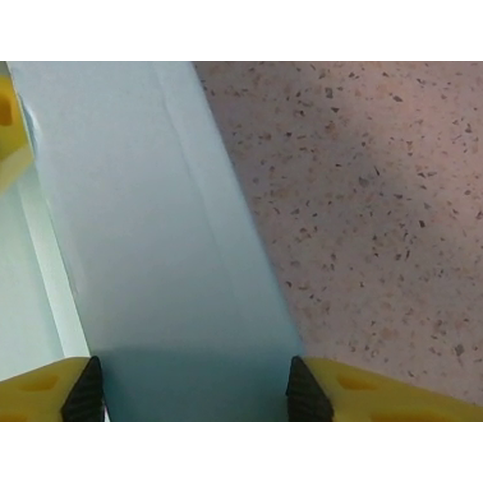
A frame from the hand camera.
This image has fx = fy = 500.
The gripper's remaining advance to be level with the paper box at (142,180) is 25 millimeters.
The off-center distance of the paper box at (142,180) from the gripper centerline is 11 millimeters left.
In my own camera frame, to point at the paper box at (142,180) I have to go up.
